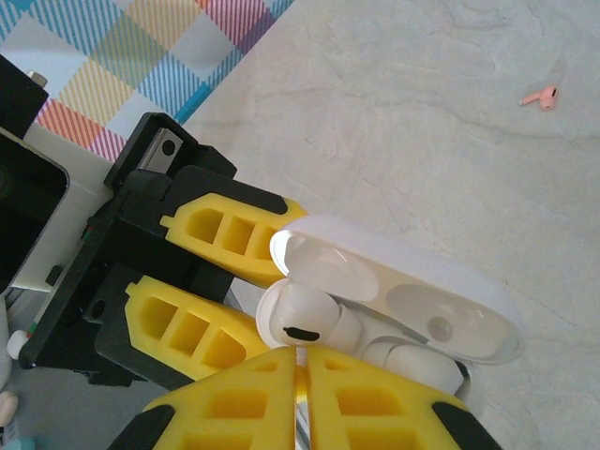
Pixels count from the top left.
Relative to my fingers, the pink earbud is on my right.
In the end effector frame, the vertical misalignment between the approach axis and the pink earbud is 2.8 cm up.
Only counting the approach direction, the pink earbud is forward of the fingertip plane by 31.8 cm.
